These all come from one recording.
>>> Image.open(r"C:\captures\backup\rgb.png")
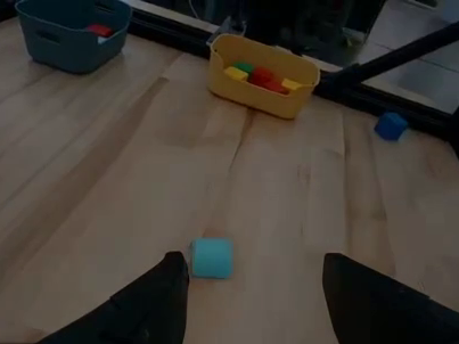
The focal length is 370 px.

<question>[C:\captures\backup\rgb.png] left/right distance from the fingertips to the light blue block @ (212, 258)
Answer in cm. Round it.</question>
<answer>In the left-right direction, the light blue block @ (212, 258) is displaced from the claw by 2 cm left.</answer>
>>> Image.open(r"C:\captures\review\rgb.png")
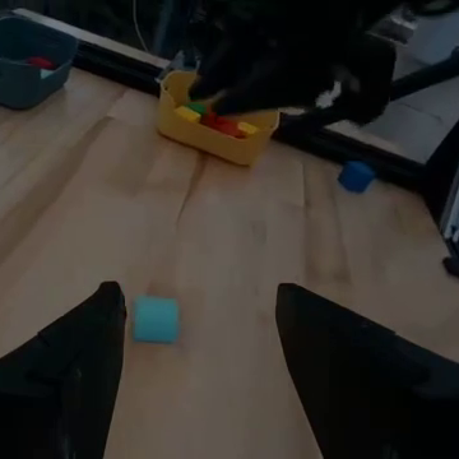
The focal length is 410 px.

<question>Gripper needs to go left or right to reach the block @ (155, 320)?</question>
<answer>Measured against the claw, the block @ (155, 320) lies left.</answer>
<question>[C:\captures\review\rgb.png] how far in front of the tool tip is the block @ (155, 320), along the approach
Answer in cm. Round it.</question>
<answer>The along-axis distance from the fingertips to the block @ (155, 320) works out to 16 cm.</answer>
